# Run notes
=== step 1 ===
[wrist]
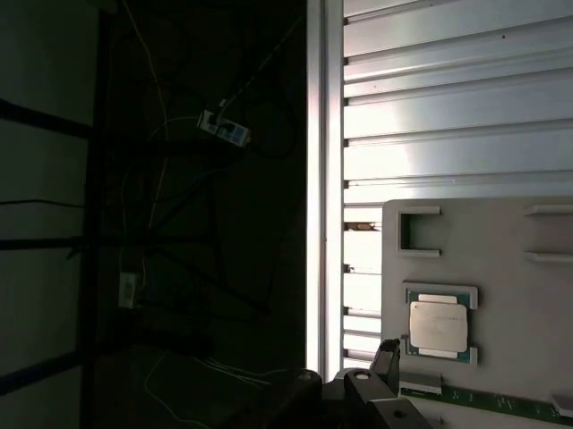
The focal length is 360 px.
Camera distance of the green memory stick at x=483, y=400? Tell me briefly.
0.25 metres.
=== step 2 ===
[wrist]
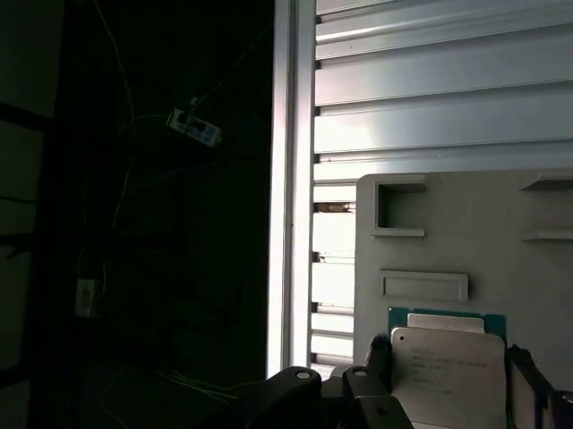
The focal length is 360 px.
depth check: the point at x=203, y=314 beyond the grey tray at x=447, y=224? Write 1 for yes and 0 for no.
1
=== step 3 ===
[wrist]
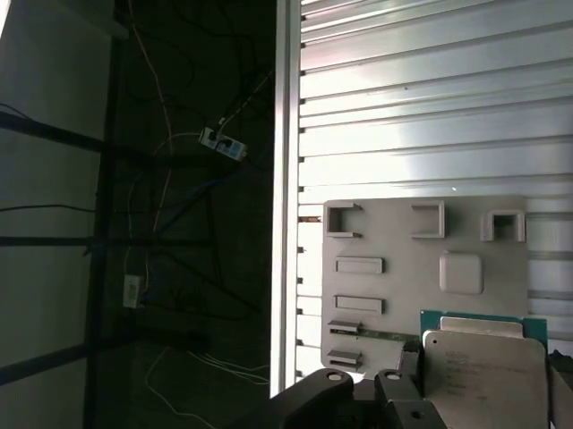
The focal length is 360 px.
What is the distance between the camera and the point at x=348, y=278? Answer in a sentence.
It's roughly 0.40 metres from the lens.
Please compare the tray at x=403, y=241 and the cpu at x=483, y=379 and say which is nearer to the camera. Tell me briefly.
The cpu, I think.
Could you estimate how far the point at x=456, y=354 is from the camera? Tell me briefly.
Looks like 0.15 metres.
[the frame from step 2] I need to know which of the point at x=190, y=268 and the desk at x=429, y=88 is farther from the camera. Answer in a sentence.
The point at x=190, y=268 is farther.
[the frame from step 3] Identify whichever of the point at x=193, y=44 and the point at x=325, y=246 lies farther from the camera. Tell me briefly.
The point at x=193, y=44.
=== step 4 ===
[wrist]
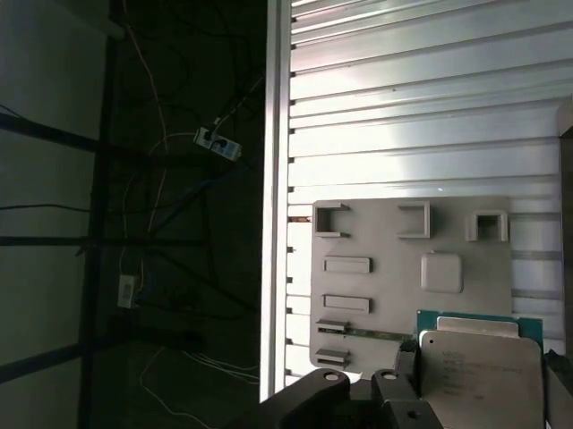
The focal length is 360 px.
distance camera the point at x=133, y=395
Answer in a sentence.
I'd say 1.37 metres.
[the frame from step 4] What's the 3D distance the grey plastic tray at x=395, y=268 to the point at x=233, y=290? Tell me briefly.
0.92 metres
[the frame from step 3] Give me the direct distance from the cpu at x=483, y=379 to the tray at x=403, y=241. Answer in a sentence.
The distance is about 0.25 metres.
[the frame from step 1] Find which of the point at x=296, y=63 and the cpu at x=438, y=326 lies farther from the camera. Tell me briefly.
the point at x=296, y=63
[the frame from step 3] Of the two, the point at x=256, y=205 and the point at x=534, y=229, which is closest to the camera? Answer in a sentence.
The point at x=534, y=229 sits closer.
